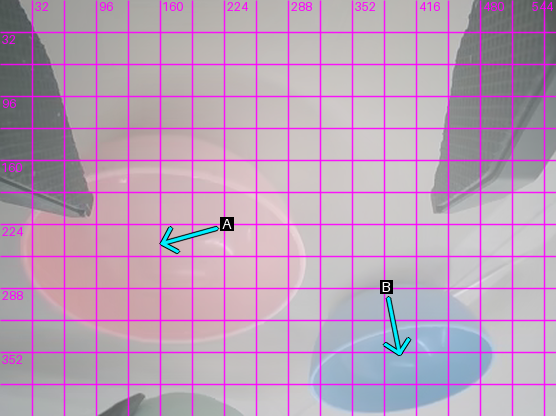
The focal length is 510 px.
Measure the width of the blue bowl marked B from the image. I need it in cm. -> 11.6 cm
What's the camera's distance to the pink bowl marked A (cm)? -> 29.1 cm
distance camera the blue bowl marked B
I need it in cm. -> 41.3 cm
